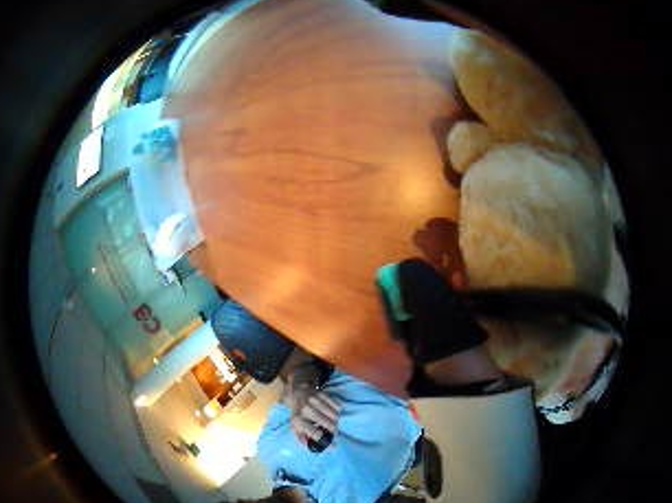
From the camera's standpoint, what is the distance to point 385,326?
0.145 m

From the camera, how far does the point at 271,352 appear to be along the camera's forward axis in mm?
522

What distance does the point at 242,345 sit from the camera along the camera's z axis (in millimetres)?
515

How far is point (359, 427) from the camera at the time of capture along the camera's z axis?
22.9cm

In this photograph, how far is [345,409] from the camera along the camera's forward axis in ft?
0.889

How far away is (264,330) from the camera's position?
21.88 inches

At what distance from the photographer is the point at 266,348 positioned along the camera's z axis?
52.5 cm
